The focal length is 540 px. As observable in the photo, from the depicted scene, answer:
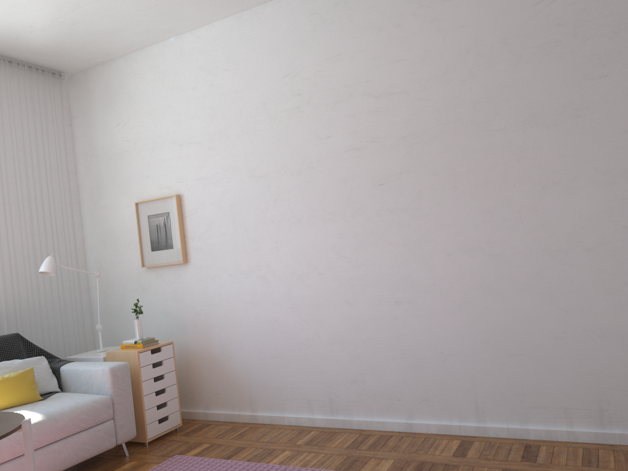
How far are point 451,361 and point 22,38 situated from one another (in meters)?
3.67

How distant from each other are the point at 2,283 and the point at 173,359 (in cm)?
135

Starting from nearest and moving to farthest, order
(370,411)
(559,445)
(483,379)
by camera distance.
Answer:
(559,445), (483,379), (370,411)

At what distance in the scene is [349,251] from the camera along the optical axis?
3515 millimetres

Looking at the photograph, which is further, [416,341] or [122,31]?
[122,31]

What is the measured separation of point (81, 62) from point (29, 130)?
0.69m

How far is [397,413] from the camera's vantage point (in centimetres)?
341

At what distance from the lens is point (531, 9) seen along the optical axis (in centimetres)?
296

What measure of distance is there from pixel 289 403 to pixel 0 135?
289 centimetres

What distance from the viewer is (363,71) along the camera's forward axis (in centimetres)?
342

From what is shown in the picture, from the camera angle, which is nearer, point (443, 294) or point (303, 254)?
point (443, 294)

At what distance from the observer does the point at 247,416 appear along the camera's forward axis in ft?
12.9

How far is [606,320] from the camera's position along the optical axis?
285 cm

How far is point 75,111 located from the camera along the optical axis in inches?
183

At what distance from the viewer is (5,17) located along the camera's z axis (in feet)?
11.6

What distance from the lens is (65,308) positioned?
435 cm

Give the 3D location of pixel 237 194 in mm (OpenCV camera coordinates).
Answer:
(-554, -366, 3911)

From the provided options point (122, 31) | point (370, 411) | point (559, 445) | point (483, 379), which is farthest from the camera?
point (122, 31)

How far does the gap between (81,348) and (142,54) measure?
242 cm

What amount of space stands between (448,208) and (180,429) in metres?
2.46

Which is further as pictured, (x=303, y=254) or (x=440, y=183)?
(x=303, y=254)

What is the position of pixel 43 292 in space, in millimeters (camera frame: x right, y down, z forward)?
(-2083, 364, 4192)

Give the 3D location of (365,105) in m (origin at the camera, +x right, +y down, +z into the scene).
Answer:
(0.32, -0.88, 3.43)
